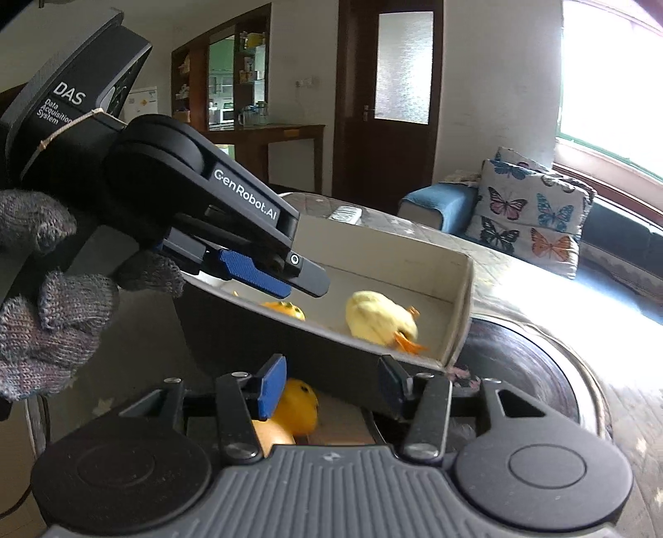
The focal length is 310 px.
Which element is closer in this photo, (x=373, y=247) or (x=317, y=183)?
(x=373, y=247)

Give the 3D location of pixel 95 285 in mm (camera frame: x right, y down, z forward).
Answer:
(-100, 0, 105)

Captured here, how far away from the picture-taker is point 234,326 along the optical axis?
0.875ft

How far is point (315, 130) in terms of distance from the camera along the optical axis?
2.283 metres

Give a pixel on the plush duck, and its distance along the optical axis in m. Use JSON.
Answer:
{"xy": [381, 316], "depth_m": 0.246}

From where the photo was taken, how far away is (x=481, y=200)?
1.423 metres

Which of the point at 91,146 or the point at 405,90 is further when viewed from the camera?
the point at 405,90

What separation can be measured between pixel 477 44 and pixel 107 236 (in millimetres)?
2183

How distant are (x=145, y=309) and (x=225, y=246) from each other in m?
0.272

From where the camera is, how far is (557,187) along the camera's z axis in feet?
3.791

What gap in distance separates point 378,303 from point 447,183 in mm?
1471

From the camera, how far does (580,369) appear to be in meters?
0.261

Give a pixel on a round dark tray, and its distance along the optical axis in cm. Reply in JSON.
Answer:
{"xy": [522, 372], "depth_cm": 26.9}

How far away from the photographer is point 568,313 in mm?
353

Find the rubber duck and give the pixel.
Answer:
(286, 311)

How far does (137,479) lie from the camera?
41 mm

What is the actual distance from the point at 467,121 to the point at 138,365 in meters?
2.057

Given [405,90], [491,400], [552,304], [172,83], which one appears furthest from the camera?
[172,83]

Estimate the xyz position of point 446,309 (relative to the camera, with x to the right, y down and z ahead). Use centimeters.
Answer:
(14.2, 2.9, 34.8)

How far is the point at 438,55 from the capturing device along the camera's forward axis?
1510 mm

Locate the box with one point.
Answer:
(460, 298)
